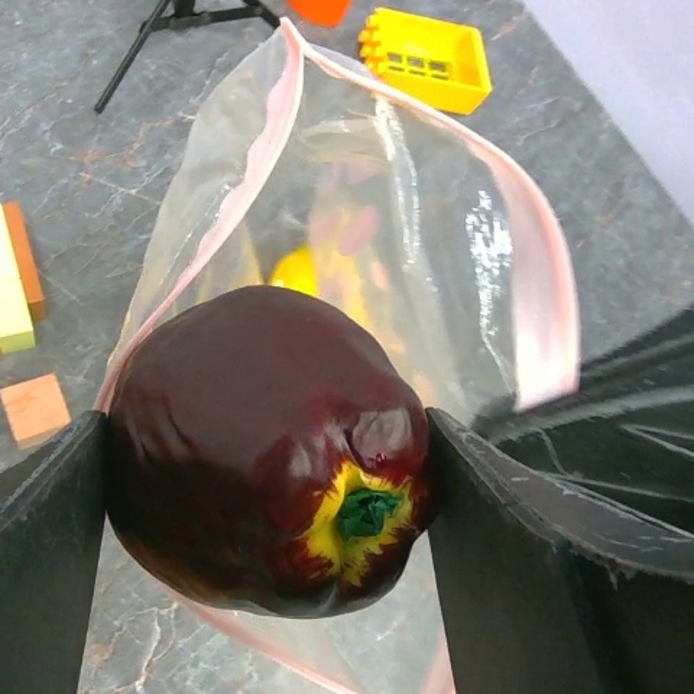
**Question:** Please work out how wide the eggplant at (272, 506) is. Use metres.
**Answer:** It's about 0.063 m across.

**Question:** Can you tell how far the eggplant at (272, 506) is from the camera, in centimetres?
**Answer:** It's 10.3 cm away.

